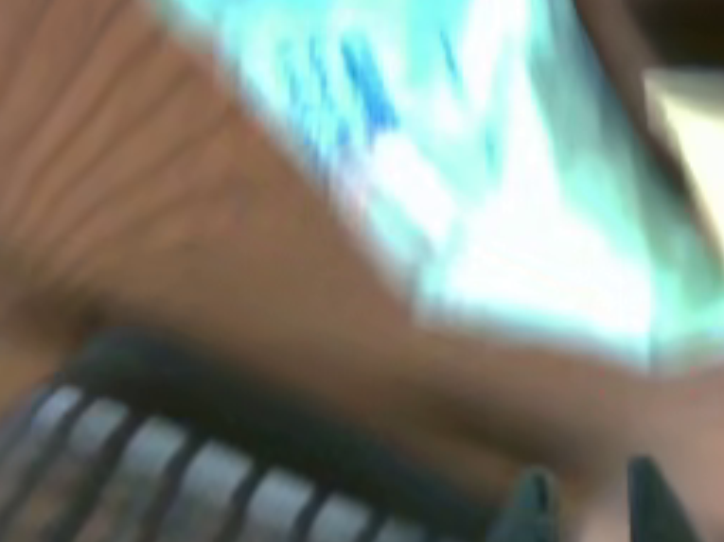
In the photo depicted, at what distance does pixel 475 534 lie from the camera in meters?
0.539

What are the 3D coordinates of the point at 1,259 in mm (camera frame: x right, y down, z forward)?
(-167, -7, 490)

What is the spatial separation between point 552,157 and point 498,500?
0.453 meters

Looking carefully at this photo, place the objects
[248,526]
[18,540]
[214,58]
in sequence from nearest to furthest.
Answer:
[214,58] → [18,540] → [248,526]

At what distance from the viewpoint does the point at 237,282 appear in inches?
14.33

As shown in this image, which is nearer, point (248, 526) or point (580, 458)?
point (580, 458)

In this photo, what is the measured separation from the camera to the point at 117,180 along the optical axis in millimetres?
312

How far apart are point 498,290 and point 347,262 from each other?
12.3 cm

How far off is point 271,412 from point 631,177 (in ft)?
1.256

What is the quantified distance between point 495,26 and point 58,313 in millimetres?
485

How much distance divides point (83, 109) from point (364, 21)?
0.168m

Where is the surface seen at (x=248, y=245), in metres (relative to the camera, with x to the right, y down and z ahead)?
(-0.035, -0.009, 0.320)

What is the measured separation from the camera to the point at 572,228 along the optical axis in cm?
14.7

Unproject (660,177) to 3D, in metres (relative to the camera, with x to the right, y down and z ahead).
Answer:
(0.054, -0.017, 0.161)

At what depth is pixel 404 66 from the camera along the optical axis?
12.4 centimetres

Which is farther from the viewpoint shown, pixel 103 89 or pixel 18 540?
pixel 18 540

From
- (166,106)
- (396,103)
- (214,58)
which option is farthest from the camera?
(166,106)

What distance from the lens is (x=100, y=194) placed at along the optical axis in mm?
335

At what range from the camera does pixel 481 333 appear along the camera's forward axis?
0.308 metres

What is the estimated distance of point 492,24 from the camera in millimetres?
111

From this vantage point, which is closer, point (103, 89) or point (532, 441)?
point (103, 89)

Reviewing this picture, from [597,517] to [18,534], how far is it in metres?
0.259

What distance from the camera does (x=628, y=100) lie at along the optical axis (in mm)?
156
